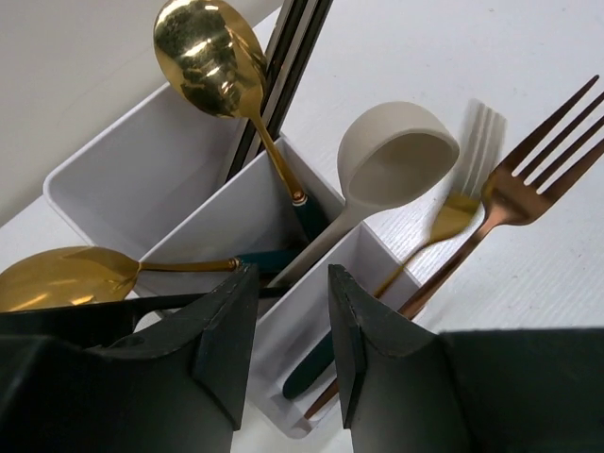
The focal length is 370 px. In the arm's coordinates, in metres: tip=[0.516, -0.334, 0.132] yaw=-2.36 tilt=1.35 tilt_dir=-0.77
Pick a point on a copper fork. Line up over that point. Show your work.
Copper fork: pixel (512, 202)
Spot straight below the gripper: (301, 294)
Offset right in the picture ≈ 0.094 m
Offset up in the picture ≈ 0.027 m
Picture right, in the arm's axes = (cos(yaw), sin(yaw)) = (cos(-2.36), sin(-2.36)) = (-0.710, -0.704)
Picture up, in the arm's axes = (-sin(yaw), cos(yaw)) = (0.704, -0.710)
Move = offset right * picture right + offset up * picture up = 0.094 * (-0.710, -0.704) + 0.027 * (0.704, -0.710) = (-0.048, -0.085) m
Goal = tip + move = (0.516, -0.334) + (-0.048, -0.085) = (0.468, -0.419) m
Distance to move = sqrt((-0.048)^2 + (-0.085)^2) = 0.098 m
Lined up before moving (within 0.02 m)? 0.098 >= 0.02, so no
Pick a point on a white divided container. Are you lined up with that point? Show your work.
White divided container: pixel (125, 191)
Spot straight below the gripper: (301, 294)
Offset right in the picture ≈ -0.084 m
Offset up in the picture ≈ 0.048 m
Picture right, in the arm's axes = (cos(yaw), sin(yaw)) = (cos(-2.36), sin(-2.36)) = (-0.710, -0.704)
Picture up, in the arm's axes = (-sin(yaw), cos(yaw)) = (0.704, -0.710)
Move = offset right * picture right + offset up * picture up = -0.084 * (-0.710, -0.704) + 0.048 * (0.704, -0.710) = (0.093, 0.025) m
Goal = tip + move = (0.516, -0.334) + (0.093, 0.025) = (0.609, -0.309) m
Distance to move = sqrt(0.093^2 + 0.025^2) = 0.096 m
Lined up (within 0.02 m)? 0.096 >= 0.02, so no
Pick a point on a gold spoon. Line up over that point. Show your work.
Gold spoon: pixel (209, 51)
Spot straight below the gripper: (301, 294)
Offset right in the picture ≈ -0.021 m
Offset up in the picture ≈ 0.068 m
Picture right, in the arm's axes = (cos(yaw), sin(yaw)) = (cos(-2.36), sin(-2.36)) = (-0.710, -0.704)
Picture up, in the arm's axes = (-sin(yaw), cos(yaw)) = (0.704, -0.710)
Move = offset right * picture right + offset up * picture up = -0.021 * (-0.710, -0.704) + 0.068 * (0.704, -0.710) = (0.063, -0.033) m
Goal = tip + move = (0.516, -0.334) + (0.063, -0.033) = (0.579, -0.367) m
Distance to move = sqrt(0.063^2 + (-0.033)^2) = 0.071 m
Lined up before moving (within 0.02 m)? 0.071 >= 0.02, so no
